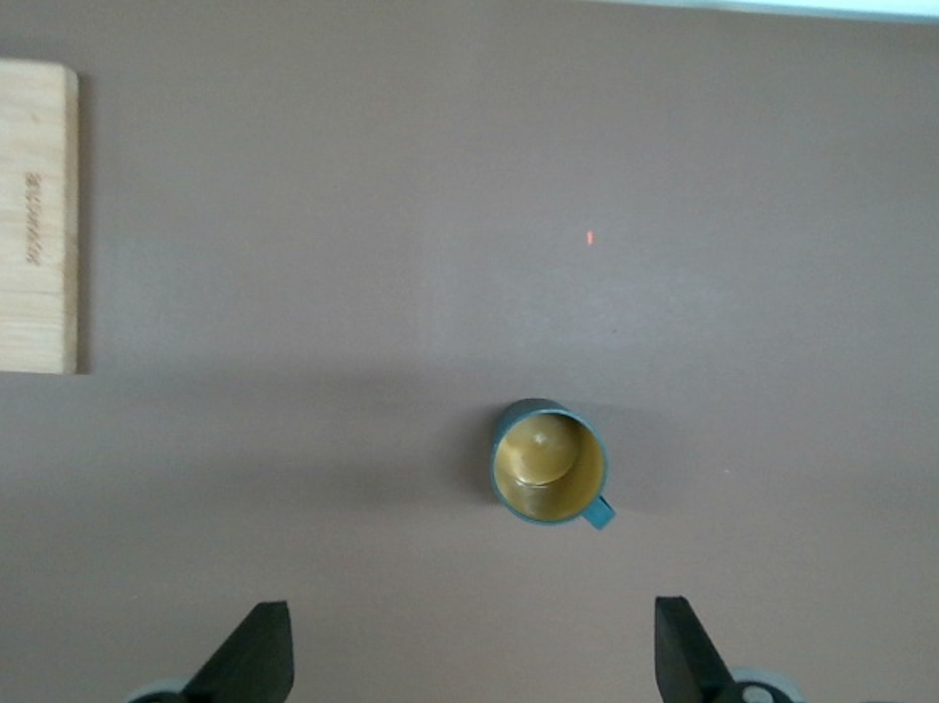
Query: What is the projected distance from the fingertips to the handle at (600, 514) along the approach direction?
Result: 28 cm.
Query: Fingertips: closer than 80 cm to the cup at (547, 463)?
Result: Yes.
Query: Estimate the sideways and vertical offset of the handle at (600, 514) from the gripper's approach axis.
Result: 8 cm to the right / 7 cm down.
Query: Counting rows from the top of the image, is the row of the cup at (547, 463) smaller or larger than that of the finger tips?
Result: Smaller.
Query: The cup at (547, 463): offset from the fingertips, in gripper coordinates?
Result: 4 cm to the right / 5 cm down / 35 cm forward.
